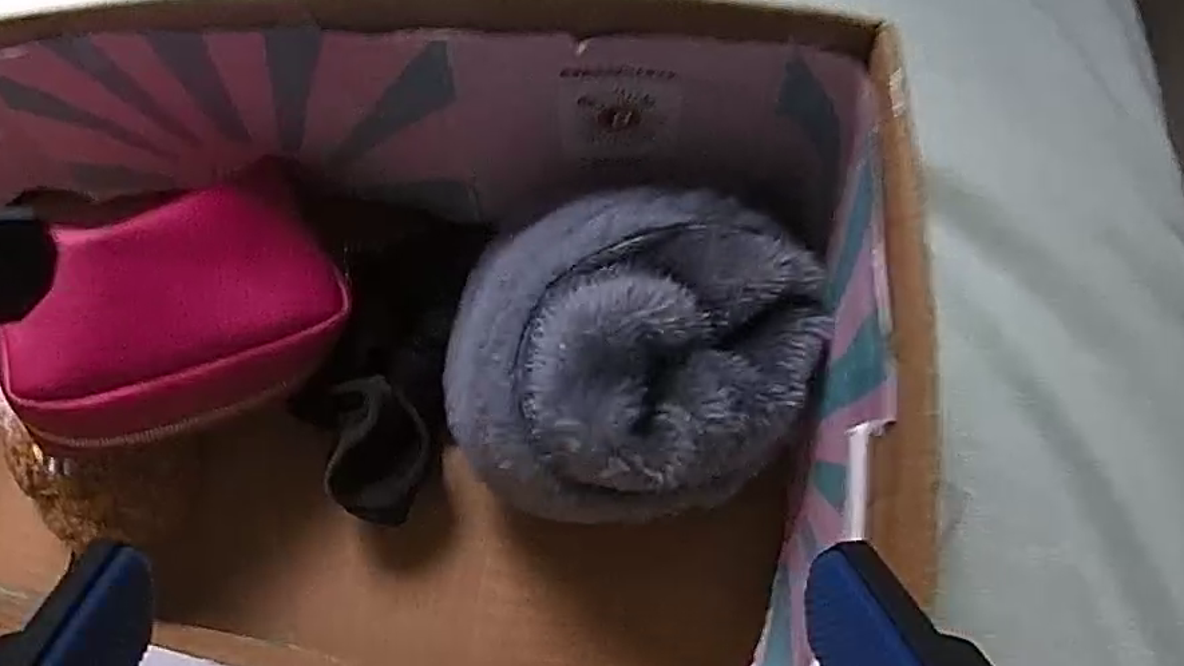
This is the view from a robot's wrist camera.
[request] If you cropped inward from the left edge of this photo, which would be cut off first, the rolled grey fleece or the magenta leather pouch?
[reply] the magenta leather pouch
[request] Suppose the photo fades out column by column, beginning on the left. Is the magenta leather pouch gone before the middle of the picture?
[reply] yes
